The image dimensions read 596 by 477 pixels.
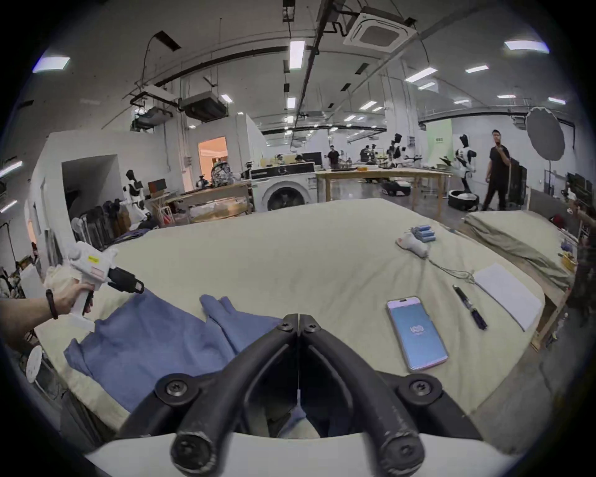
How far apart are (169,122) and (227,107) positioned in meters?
2.241

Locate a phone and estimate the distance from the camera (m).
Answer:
[416,333], 0.224 m

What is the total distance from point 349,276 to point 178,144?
274.81 inches

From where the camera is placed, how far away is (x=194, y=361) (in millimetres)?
223

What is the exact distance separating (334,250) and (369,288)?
198mm

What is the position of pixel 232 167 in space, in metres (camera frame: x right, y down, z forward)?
(-2.418, -2.641, 5.933)

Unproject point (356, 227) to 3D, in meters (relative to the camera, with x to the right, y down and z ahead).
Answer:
(0.239, -0.046, 0.697)

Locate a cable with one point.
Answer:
(457,273)

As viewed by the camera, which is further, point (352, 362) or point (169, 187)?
point (169, 187)

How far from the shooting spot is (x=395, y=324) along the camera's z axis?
0.830ft

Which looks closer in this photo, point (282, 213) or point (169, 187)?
point (282, 213)

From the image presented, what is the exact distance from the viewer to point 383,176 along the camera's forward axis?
159.0 centimetres

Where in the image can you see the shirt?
(155,335)

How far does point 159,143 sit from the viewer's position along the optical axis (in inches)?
174.67

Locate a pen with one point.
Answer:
(469,306)

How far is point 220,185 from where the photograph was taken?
1.680 meters

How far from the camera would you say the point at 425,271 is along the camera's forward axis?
14.57 inches

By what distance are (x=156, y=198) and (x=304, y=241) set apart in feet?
15.839

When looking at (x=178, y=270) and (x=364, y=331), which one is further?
(x=178, y=270)

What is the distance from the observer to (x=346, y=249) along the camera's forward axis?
53.8 cm

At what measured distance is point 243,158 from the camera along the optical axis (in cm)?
586.4
